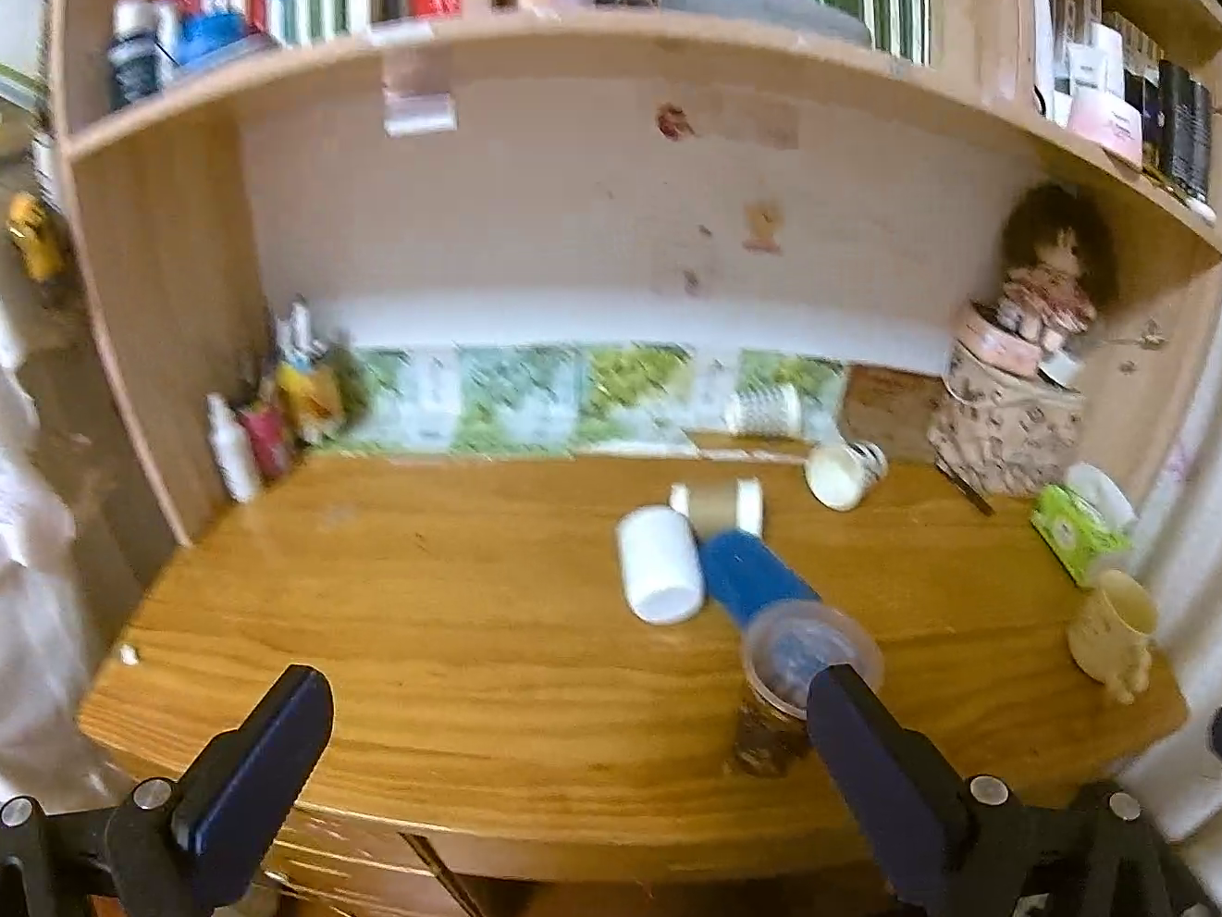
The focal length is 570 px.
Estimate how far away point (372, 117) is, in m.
0.526
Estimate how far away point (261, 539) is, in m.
0.564
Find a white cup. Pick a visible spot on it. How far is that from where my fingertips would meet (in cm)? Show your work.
Where the fingertips would meet: pixel (562, 655), depth: about 13.1 cm
White cup: pixel (657, 545), depth: about 47.4 cm
Ahead = object depth - fingertip depth = 47.4 - 13.1 = 34.3 cm
Right of the fingertips: about 7.9 cm
Down from the fingertips: about -0.3 cm
Total distance = sqrt(ahead^2 + right^2 + down^2) = sqrt(34.3^2 + 7.9^2 + (-0.3)^2) = 35.2 cm
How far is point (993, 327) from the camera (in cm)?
53.8
